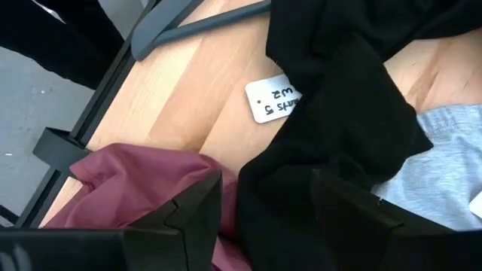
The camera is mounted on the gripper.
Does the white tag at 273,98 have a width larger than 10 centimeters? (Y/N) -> N
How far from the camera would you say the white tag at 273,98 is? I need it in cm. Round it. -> 20
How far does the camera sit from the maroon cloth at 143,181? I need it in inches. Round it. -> 8
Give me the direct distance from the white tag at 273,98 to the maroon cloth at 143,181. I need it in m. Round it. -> 0.12
